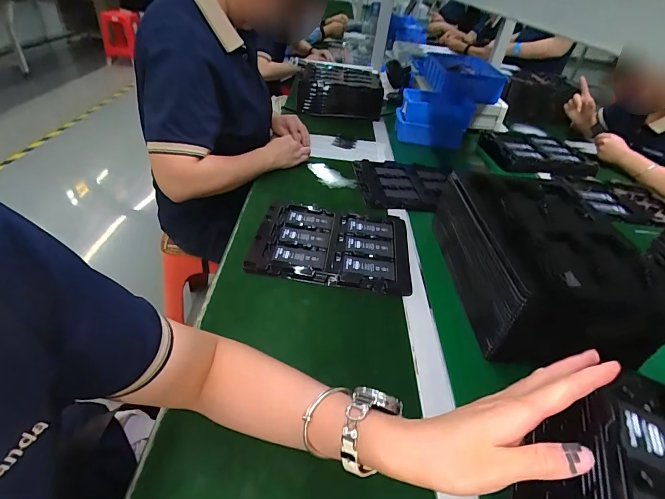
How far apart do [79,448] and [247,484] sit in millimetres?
176

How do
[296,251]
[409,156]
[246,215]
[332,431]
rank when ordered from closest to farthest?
[332,431] → [296,251] → [246,215] → [409,156]

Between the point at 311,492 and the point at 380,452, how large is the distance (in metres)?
0.141

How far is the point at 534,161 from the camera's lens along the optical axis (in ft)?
3.507

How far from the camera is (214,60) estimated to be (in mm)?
673

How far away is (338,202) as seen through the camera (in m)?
0.810

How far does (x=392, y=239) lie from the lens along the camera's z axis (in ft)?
2.316

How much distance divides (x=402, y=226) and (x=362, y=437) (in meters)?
0.514

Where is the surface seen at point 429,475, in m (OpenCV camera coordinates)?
(0.067, 0.155, 0.252)

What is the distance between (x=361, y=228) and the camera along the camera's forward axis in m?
0.730

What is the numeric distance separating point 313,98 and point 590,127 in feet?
3.144

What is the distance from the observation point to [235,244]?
0.641 metres

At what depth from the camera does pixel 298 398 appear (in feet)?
1.068

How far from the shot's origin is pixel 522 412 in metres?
0.250

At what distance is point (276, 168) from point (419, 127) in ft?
1.743

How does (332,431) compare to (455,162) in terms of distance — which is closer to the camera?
(332,431)

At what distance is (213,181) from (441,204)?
0.477 metres

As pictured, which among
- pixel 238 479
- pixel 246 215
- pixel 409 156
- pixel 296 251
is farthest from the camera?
pixel 409 156

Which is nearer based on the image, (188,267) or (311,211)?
(311,211)

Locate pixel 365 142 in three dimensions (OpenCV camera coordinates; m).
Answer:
(0.100, -0.318, 1.095)

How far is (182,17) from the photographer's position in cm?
59.7

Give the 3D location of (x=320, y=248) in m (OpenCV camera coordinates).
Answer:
(-0.022, -0.003, 0.663)

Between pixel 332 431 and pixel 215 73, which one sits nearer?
pixel 332 431
